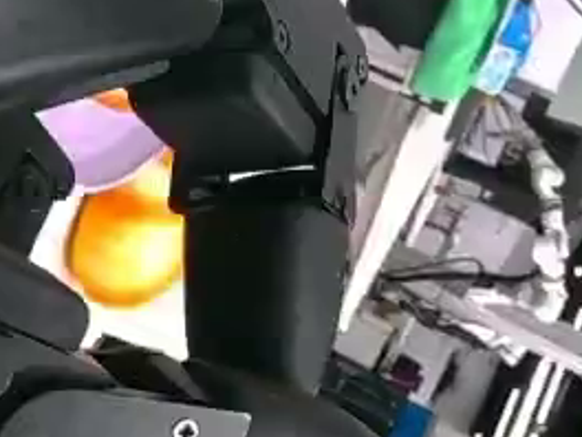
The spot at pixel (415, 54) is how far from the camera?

1.08 meters.

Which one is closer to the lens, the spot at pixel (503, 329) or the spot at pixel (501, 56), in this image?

The spot at pixel (501, 56).

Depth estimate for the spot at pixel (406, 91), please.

1.12 meters.

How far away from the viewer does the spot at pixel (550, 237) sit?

2.24 meters.

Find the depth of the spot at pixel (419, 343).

4.94 meters.

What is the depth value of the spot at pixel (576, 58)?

1.47 meters.

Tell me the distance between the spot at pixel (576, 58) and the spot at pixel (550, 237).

0.85 meters.

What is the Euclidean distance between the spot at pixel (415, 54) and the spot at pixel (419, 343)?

4.01 meters.

